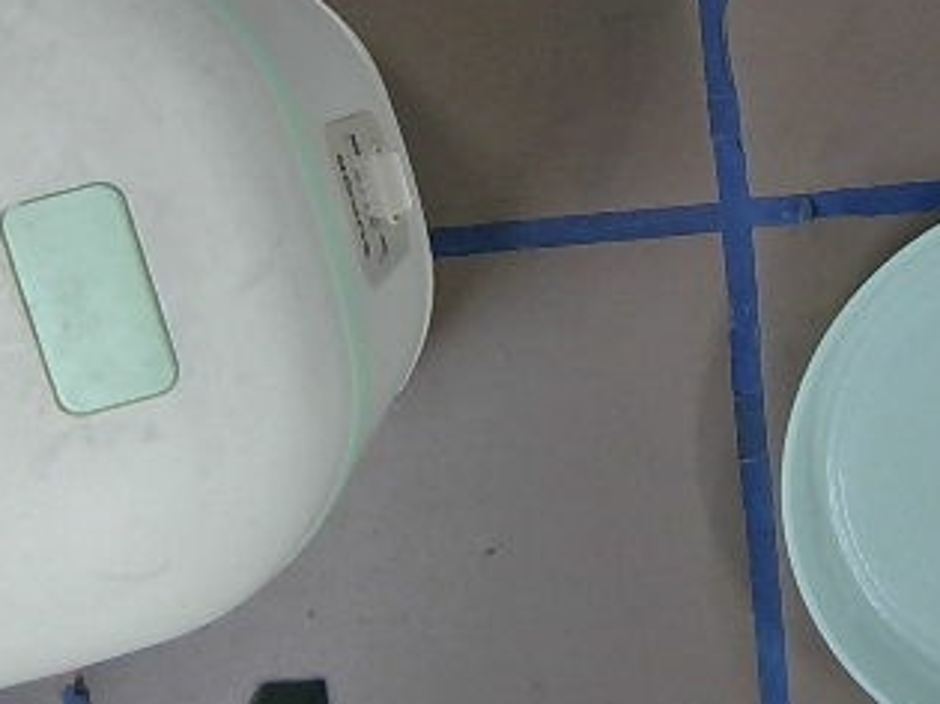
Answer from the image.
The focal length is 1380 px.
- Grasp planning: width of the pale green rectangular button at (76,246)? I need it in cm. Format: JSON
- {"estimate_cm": 2.6}
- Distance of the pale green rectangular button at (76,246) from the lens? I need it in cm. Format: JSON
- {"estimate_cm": 27.8}
